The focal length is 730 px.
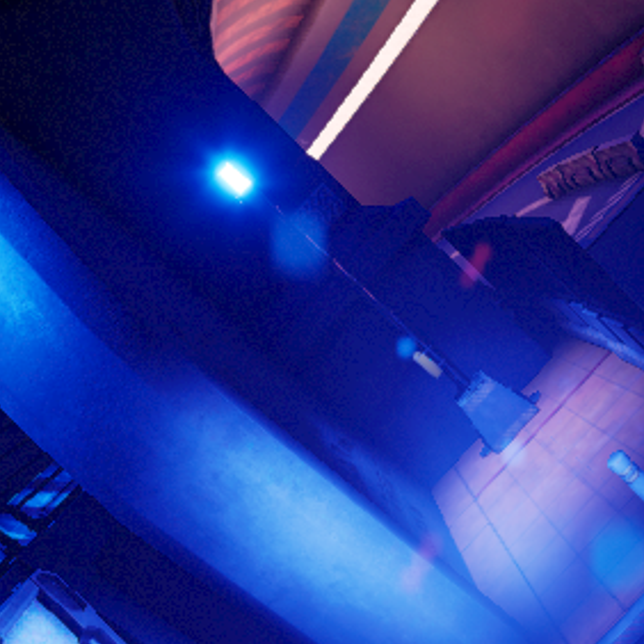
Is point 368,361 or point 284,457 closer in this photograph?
point 284,457

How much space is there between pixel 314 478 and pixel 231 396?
1118 millimetres

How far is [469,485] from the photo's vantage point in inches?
476

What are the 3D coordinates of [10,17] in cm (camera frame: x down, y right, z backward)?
(-468, -470, -1309)

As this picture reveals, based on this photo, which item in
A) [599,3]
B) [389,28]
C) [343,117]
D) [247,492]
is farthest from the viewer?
[343,117]

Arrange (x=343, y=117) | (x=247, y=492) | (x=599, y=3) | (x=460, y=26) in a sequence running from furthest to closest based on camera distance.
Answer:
(x=343, y=117)
(x=460, y=26)
(x=599, y=3)
(x=247, y=492)

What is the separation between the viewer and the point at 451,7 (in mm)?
32242

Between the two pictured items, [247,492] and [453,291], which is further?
[453,291]

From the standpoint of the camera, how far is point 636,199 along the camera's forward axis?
16676 millimetres

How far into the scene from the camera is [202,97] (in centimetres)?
1319

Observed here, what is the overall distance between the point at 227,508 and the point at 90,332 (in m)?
2.01

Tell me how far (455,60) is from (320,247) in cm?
2532

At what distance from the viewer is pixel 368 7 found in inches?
1345

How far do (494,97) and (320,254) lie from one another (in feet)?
82.6

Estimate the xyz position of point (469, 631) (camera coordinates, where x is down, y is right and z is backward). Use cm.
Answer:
(317, 151, -706)

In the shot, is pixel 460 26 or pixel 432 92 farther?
pixel 432 92

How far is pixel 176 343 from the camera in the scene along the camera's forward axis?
24.6 feet

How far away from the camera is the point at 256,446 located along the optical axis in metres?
6.96

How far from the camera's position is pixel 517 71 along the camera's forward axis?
3218 centimetres

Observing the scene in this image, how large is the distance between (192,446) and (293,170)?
7550 mm

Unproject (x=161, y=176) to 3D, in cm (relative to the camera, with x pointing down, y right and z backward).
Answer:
(-236, -256, -1332)

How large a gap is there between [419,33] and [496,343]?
25.2m

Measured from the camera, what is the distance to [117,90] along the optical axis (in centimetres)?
1319
